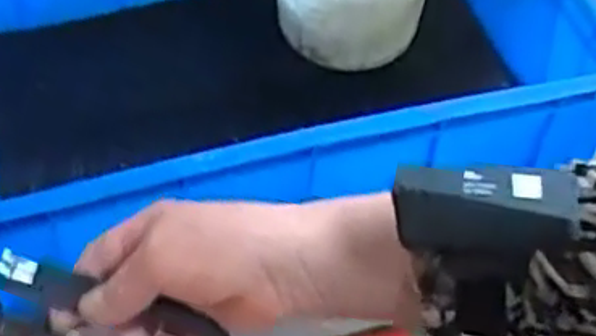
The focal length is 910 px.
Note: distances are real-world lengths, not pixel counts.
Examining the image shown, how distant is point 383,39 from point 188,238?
49.6 cm

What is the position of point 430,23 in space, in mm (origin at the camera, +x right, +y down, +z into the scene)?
(141, -155, 978)

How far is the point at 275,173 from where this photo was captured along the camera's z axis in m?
0.657

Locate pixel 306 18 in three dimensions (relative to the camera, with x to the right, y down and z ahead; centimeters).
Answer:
(0.7, -13.7, 83.5)

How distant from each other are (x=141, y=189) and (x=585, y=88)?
332 mm

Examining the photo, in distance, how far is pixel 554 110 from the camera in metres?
0.688

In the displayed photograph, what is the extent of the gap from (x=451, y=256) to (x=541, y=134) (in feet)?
1.178

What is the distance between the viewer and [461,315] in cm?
40.6

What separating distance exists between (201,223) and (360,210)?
2.86 inches

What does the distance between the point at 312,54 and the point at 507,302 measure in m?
0.509

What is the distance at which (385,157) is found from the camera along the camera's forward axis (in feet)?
2.211

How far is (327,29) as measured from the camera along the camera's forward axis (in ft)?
2.746

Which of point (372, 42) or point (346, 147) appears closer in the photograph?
point (346, 147)

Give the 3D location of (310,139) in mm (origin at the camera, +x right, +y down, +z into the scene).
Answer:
(9, -20, 643)

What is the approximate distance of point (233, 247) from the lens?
0.414 m

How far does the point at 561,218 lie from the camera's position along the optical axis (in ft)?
1.169

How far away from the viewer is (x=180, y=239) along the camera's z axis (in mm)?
414

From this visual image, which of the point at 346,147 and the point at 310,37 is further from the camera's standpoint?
the point at 310,37

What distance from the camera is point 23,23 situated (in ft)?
2.916

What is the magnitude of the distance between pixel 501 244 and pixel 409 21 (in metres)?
0.511
